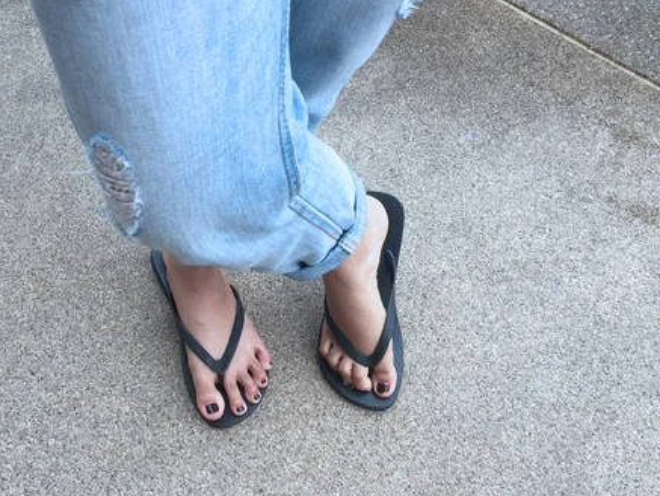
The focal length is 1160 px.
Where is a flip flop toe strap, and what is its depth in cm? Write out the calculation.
Location: (384, 331)
Edges: (354, 360), (394, 259)
Size in pixels = √((394 − 354)² + (360 − 259)²) = 109 px
Actual size ≈ 11.1 cm
Distance from the camera = focal length × actual size ÷ size in pixels = 1160 × 11.1 ÷ 109 = 118.1 cm
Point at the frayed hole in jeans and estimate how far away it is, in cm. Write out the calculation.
Location: (117, 185)
Edges: (98, 135), (133, 235)
Size in pixels = √((133 − 98)² + (235 − 135)²) = 106 px
Actual size ≈ 7.9 cm
Distance from the camera = focal length × actual size ÷ size in pixels = 1160 × 7.9 ÷ 106 = 86.5 cm
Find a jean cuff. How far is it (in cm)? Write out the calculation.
Location: (342, 242)
Edges: (313, 279), (366, 191)
Size in pixels = √((366 − 313)² + (279 − 191)²) = 103 px
Actual size ≈ 9.0 cm
Distance from the camera = focal length × actual size ÷ size in pixels = 1160 × 9.0 ÷ 103 = 101.4 cm
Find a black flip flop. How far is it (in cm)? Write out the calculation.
Location: (388, 322)
Edges: (358, 404), (397, 200)
Size in pixels = √((397 − 358)² + (404 − 200)²) = 208 px
Actual size ≈ 21.7 cm
Distance from the camera = focal length × actual size ÷ size in pixels = 1160 × 21.7 ÷ 208 = 121.0 cm
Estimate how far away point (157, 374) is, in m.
1.20
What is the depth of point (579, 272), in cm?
129.7
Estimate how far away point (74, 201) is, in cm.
135.5
